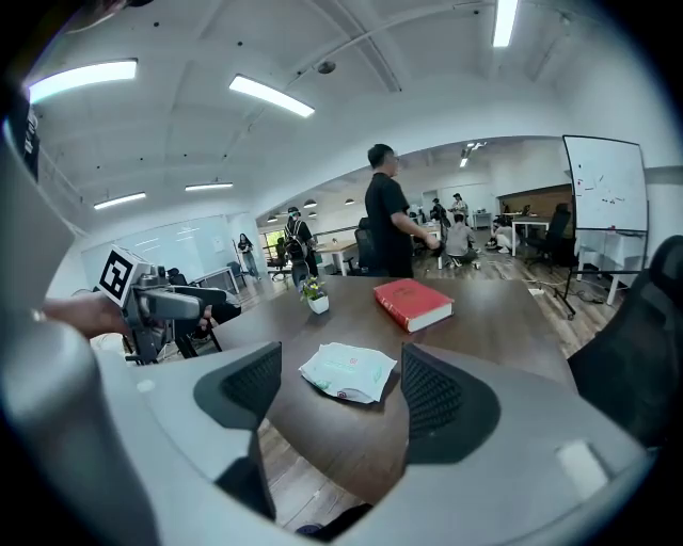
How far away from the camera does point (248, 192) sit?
16.717ft

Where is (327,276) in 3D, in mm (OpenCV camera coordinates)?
(-106, 75, 1191)

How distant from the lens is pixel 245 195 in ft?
16.580

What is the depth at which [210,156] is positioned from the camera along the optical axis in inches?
120.08

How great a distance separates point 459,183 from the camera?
396.8 cm

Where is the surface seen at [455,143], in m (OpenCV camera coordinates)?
(1.825, -1.980, 1.890)

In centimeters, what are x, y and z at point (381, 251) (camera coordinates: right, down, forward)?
(31.0, -12.0, 122.5)

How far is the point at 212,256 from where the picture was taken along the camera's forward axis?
4322mm

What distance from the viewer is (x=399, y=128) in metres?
2.240

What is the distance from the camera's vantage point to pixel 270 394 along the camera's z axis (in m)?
0.068

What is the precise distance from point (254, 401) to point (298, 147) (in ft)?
15.505

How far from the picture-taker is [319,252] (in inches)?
112.03

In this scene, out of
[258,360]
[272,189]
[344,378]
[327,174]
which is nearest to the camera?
[258,360]

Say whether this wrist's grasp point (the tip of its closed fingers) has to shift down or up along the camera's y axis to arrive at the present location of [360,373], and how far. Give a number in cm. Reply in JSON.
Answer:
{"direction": "down", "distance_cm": 16.6}

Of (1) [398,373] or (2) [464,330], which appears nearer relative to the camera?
(1) [398,373]

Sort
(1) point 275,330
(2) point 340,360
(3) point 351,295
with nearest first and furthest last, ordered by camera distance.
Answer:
(2) point 340,360 < (1) point 275,330 < (3) point 351,295

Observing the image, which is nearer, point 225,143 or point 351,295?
point 351,295

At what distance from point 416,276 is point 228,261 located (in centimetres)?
542.5

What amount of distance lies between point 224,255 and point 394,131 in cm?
566.4

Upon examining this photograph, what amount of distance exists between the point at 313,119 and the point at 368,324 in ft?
14.211

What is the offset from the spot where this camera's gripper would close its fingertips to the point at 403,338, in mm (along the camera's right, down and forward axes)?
(182, 149, 308)

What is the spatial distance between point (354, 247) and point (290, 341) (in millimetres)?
2440

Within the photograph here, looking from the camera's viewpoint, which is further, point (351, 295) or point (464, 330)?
point (351, 295)

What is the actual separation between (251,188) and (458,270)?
6.717 metres

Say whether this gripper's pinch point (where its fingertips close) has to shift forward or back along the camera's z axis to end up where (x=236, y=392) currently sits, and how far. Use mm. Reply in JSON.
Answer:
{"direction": "back", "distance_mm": 59}

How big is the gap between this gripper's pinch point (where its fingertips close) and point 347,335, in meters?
0.415

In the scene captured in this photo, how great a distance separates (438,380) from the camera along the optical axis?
54 mm
